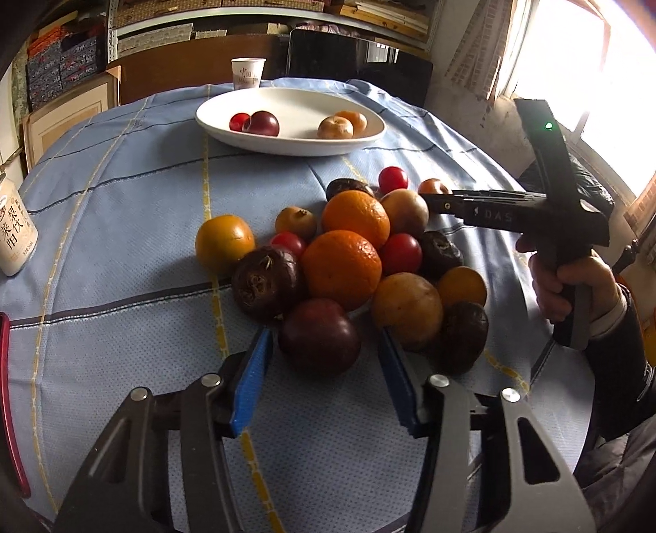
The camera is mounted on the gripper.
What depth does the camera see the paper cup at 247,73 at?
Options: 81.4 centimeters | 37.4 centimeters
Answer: 37.4 centimeters
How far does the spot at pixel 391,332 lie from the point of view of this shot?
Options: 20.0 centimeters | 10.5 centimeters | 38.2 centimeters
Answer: 10.5 centimeters
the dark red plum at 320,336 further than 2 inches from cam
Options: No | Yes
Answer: Yes
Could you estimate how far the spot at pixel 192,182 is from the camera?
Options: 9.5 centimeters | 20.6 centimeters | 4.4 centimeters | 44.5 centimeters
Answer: 20.6 centimeters
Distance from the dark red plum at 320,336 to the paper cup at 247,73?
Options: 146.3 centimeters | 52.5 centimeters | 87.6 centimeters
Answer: 52.5 centimeters
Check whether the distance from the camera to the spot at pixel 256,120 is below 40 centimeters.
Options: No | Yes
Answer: Yes
